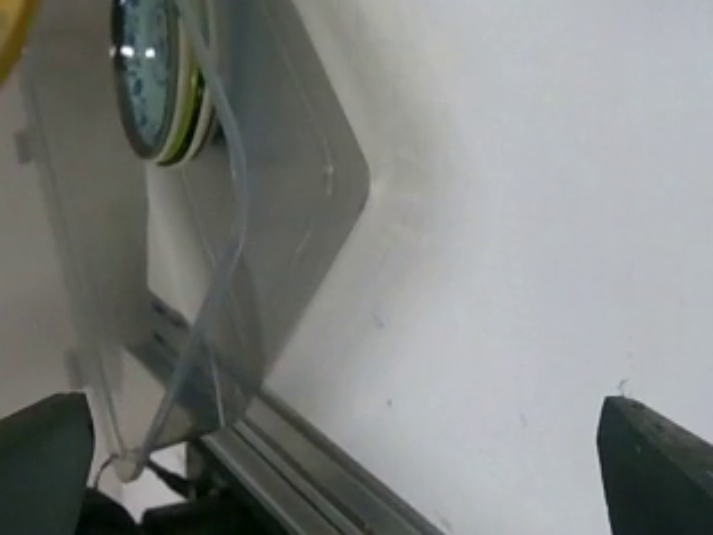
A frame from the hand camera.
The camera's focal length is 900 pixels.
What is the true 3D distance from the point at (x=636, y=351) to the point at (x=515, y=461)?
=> Around 86 millimeters.
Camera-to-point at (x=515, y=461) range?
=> I'd estimate 365 millimeters.
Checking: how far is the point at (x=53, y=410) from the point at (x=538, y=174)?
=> approx 243 millimeters
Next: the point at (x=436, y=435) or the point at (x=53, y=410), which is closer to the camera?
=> The point at (x=53, y=410) is nearer.
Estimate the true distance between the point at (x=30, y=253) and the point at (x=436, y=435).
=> About 517 millimeters, straight-line.
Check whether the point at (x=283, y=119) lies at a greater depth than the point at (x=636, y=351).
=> Yes
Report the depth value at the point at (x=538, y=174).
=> Approximately 341 millimeters.
